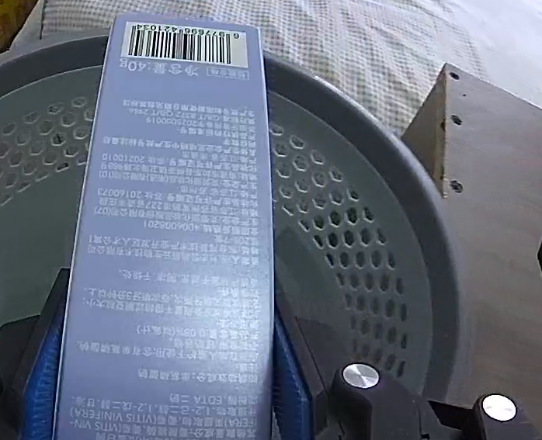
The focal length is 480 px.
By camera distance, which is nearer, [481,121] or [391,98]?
[481,121]

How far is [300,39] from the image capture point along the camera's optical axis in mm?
451

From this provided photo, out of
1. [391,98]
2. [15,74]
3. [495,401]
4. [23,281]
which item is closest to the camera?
[495,401]

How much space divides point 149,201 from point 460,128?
0.801 feet

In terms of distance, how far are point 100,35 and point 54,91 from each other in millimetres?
39

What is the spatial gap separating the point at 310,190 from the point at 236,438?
0.673 feet

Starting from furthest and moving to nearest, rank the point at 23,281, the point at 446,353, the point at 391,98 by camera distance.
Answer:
the point at 391,98 → the point at 23,281 → the point at 446,353

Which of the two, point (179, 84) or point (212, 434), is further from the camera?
point (179, 84)

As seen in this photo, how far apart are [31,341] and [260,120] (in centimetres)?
7.5

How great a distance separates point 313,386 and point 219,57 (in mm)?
88

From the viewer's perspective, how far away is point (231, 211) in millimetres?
108

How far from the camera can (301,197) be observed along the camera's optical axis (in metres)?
0.29

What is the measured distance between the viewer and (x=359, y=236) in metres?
0.26

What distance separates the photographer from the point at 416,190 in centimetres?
22.5

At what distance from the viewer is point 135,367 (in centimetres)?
8.9

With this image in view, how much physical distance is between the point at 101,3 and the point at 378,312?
0.40 meters

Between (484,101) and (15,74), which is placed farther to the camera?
(484,101)

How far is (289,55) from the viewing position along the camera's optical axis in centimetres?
43.7

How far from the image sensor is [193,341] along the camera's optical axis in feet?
0.31

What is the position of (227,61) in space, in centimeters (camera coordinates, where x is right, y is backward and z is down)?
(-1.1, -12.5, -4.3)

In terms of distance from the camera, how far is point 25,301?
0.31 meters

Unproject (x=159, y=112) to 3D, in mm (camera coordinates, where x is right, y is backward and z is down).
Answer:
(-27, -113, -27)

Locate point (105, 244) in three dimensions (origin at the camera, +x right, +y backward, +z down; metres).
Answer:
(-0.035, -0.097, 0.005)
